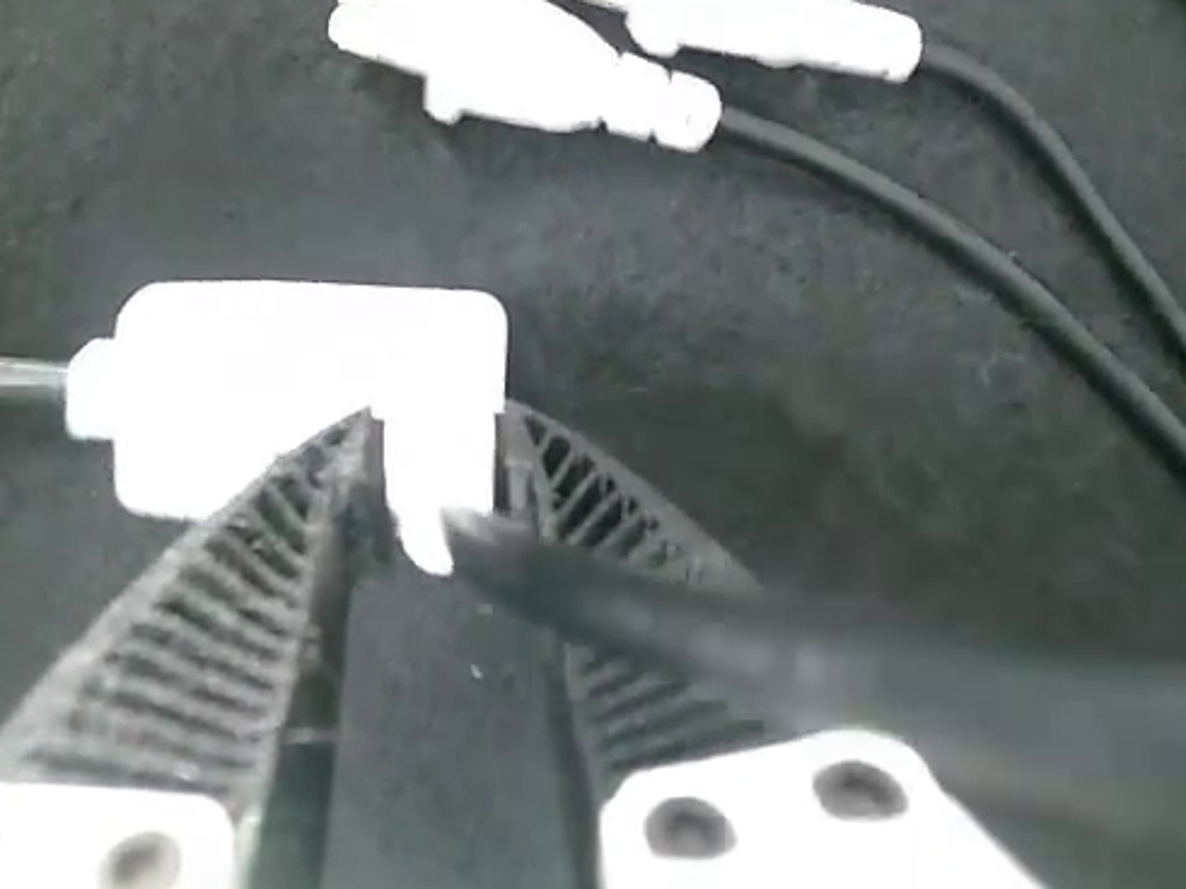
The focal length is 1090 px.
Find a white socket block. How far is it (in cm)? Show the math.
Position in the image: (293, 373)
Edges: (67, 401), (493, 434)
Apparent size = √((493 − 67)² + (434 − 401)²) = 427 px
Real size ≈ 5.4 cm
Distance from the camera = focal length × real size / apparent size = 1090 × 5.4 / 427 = 13.8 cm
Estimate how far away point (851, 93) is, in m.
0.15
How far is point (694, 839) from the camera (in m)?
0.08
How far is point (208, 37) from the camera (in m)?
0.16
